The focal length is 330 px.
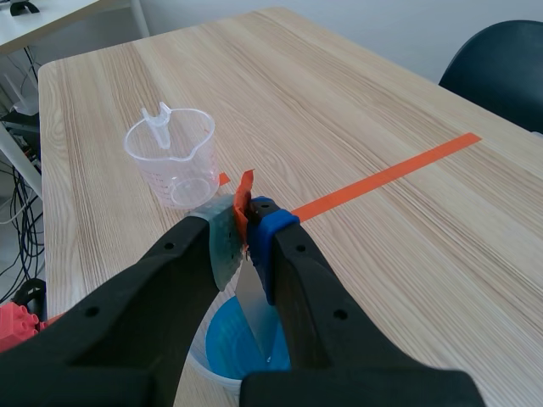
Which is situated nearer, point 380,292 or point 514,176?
point 380,292

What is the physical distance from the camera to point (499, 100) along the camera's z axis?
25.77 inches

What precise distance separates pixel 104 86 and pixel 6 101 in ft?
4.29

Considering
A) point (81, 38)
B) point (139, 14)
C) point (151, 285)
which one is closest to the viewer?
point (151, 285)

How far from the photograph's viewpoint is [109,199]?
417mm

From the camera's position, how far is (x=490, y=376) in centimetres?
24.6

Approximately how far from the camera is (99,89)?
635 millimetres

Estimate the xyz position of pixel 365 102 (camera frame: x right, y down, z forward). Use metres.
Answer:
(0.139, -0.157, 0.522)

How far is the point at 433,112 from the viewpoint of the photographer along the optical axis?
0.49 meters

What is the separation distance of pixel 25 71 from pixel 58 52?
17.6 cm

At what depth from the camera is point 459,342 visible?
26.4 centimetres

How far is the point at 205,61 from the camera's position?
26.76 inches

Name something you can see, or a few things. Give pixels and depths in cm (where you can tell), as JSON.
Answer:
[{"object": "plate", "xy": [254, 309]}, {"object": "blue liquid", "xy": [225, 338], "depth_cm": 26.6}]

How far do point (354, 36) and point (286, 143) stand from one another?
68.7cm

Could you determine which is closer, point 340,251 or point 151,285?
point 151,285

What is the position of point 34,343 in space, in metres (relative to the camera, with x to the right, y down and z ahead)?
(-0.042, 0.024, 0.056)

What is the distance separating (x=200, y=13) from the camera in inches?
49.22

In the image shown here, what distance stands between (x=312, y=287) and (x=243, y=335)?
0.21 meters
